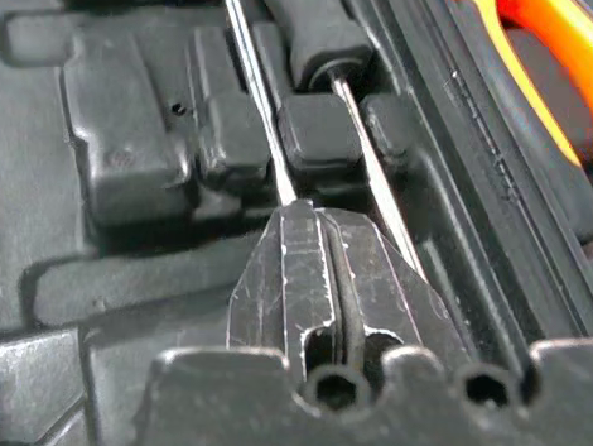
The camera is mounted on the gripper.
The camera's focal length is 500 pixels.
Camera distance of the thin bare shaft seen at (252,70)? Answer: That's 12.6 cm.
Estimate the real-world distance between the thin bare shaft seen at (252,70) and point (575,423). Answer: Best guess: 10.4 cm.
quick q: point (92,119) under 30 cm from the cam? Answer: yes
